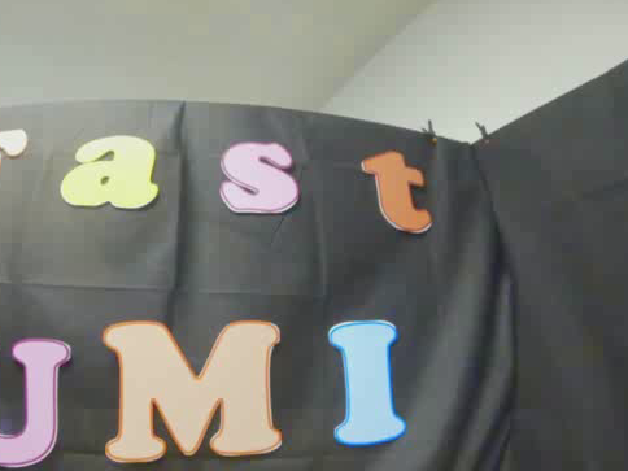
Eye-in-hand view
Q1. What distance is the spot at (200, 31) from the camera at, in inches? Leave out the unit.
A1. 73.0

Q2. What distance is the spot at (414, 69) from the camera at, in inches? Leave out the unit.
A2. 64.8

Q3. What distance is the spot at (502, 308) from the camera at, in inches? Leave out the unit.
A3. 39.0

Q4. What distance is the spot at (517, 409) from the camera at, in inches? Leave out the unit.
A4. 34.7

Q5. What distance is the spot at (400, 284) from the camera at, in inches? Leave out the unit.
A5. 37.8

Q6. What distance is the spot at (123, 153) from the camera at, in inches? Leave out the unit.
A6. 36.3

